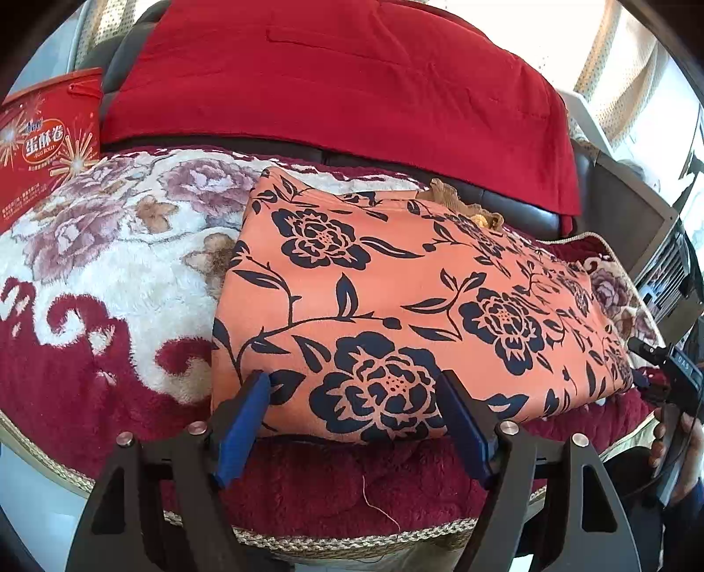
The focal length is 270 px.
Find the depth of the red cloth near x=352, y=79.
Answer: 381mm
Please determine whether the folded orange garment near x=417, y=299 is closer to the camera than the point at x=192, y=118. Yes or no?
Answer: yes
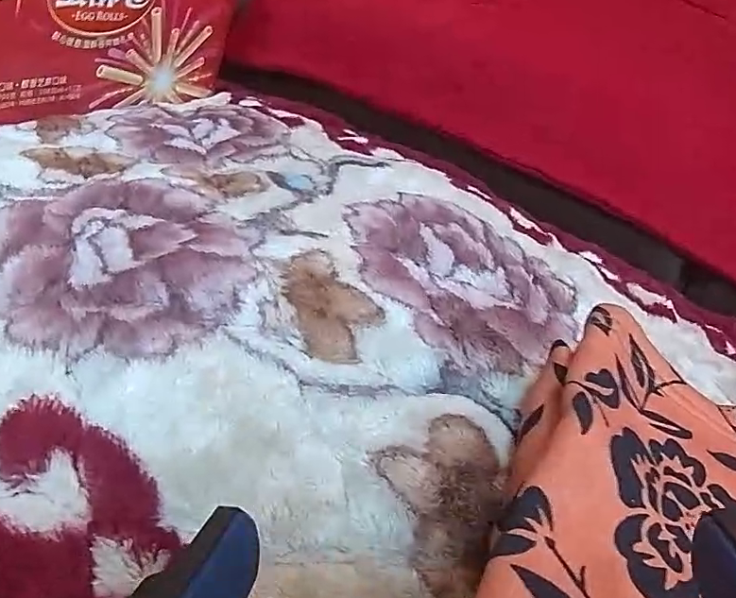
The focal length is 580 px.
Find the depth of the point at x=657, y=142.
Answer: 421mm
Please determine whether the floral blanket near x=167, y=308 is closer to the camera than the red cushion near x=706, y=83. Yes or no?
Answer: yes
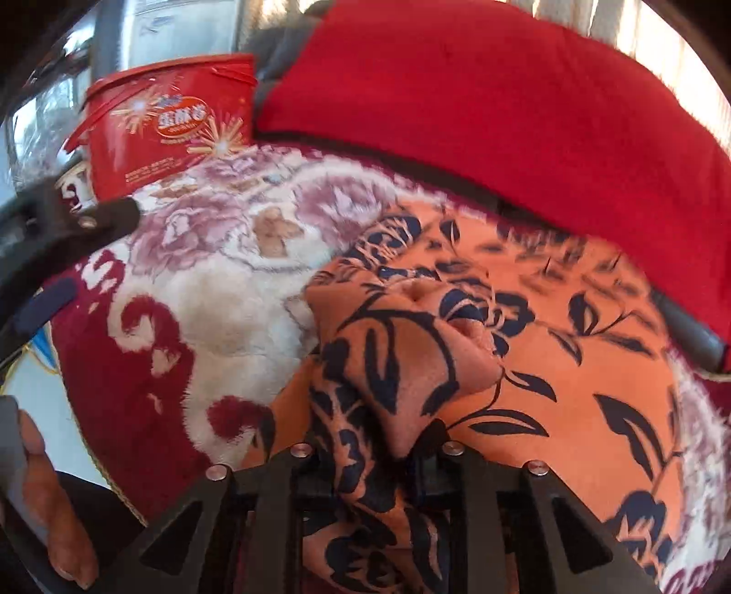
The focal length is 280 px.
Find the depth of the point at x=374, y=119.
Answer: 348mm
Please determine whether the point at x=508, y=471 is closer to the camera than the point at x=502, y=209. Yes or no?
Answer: yes
